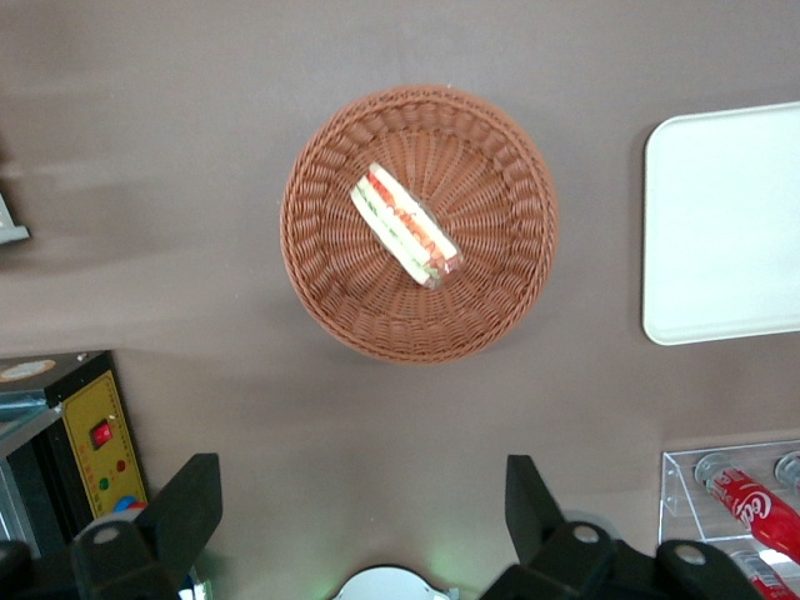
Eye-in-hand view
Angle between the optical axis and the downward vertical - 15°
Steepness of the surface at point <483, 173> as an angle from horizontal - 1°
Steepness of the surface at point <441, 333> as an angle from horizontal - 50°
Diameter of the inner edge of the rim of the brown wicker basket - 27.5 centimeters
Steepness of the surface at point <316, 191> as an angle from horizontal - 59°
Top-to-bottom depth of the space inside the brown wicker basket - 4.5 centimeters
